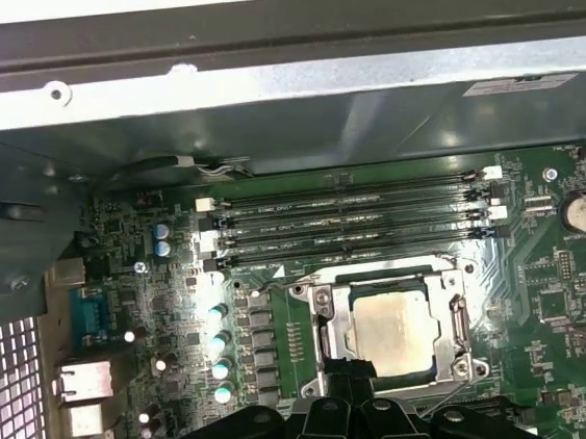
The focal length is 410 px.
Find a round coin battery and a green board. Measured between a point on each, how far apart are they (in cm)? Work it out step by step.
Round coin battery: at (582, 213), depth ≈ 22.4 cm
Green board: at (575, 309), depth ≈ 22.9 cm
Difference in the image plane ≈ 5.4 cm
Depth difference = 22.9 - 22.4 = 0.5 cm
Straight-line distance = √(difference in the image plane² + depth difference²) = √(5.4² + 0.5²) = 5.4 cm
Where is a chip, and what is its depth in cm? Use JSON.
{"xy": [392, 329], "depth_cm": 21.7}
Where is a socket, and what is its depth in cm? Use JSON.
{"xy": [325, 331], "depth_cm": 21.9}
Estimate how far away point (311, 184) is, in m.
0.225
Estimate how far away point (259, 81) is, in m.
0.076
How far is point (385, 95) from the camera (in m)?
0.115
